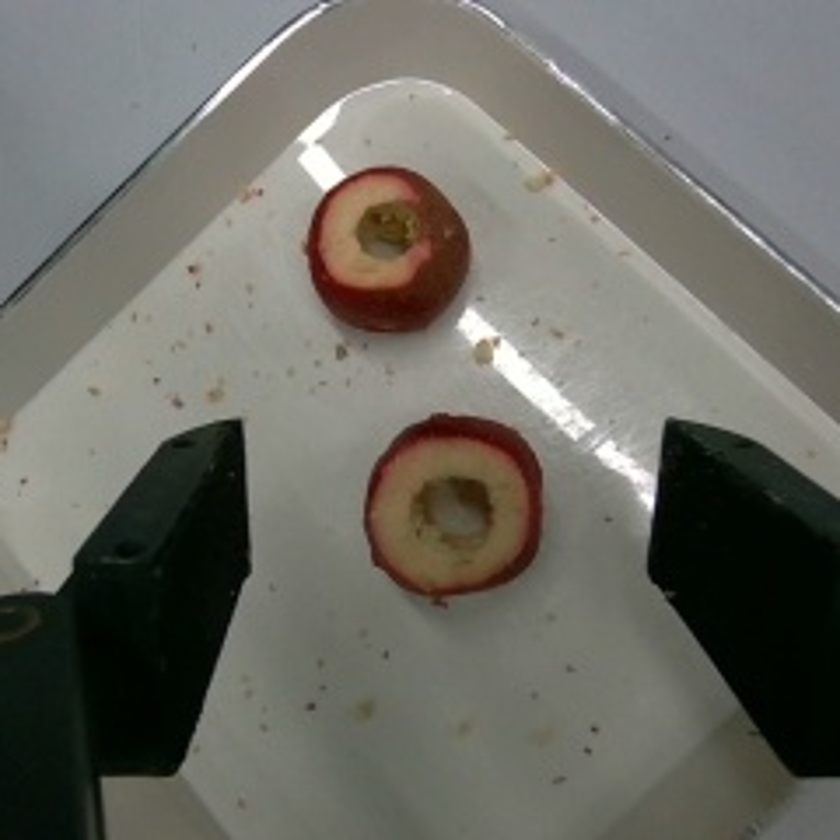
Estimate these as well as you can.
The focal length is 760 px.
Ignore everything else; how wide is the fruit at pixel (386, 232)? -> 2.9 cm
Camera distance of the white tray? -> 13.3 cm
what is distance of the fruit at pixel (386, 232) to the camera -> 13.4 cm
